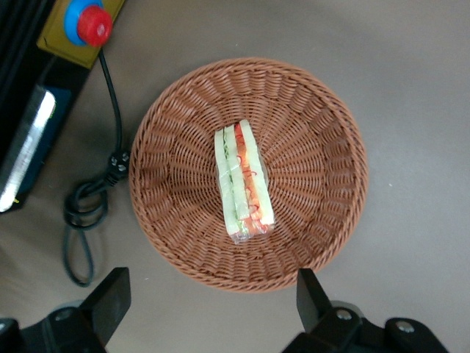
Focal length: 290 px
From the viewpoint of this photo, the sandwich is 30.7 cm away.
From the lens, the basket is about 37.6 cm away.
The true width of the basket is 29.1 cm.
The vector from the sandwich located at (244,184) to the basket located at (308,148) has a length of 12.1 cm.
